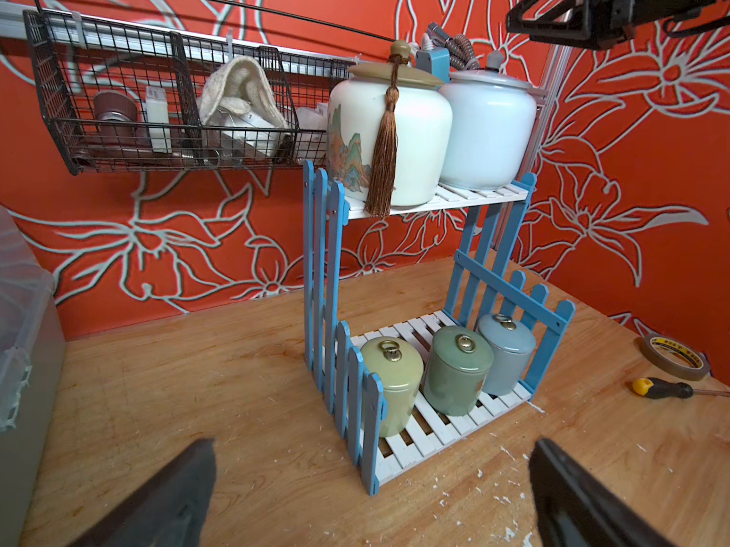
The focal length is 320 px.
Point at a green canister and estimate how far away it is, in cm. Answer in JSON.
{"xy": [459, 363], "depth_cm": 39.4}
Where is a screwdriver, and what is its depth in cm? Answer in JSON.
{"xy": [651, 387], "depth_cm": 51.4}
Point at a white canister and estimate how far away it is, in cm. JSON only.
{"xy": [493, 107], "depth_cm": 33.5}
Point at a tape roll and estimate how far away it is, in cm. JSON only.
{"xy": [692, 373], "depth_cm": 56.8}
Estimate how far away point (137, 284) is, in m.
0.525
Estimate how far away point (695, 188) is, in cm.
62.2
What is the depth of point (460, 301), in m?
0.686
